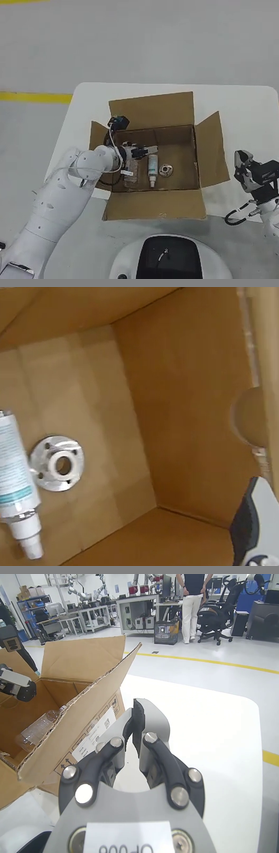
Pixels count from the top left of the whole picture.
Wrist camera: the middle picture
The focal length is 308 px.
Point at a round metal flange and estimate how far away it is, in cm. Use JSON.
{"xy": [58, 464], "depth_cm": 31.3}
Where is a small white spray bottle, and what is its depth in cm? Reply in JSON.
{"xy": [5, 472], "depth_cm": 25.6}
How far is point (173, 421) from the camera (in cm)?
31.9
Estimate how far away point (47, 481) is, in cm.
30.9
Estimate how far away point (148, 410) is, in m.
0.34
